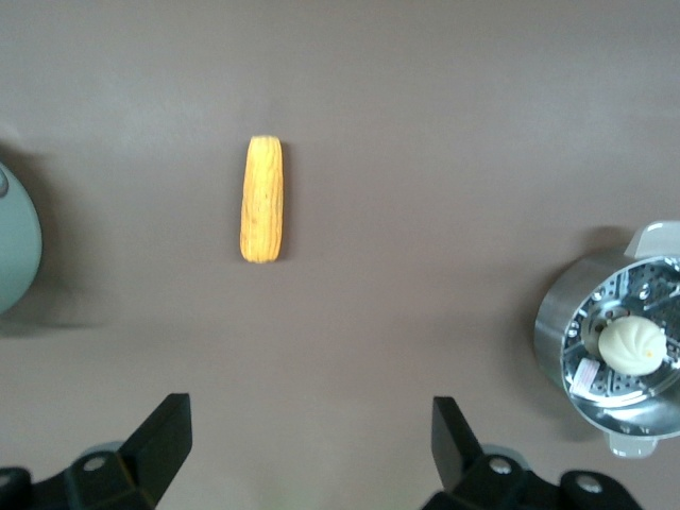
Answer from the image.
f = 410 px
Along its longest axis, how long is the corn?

154 mm

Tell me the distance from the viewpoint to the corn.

492 mm

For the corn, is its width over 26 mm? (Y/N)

Y

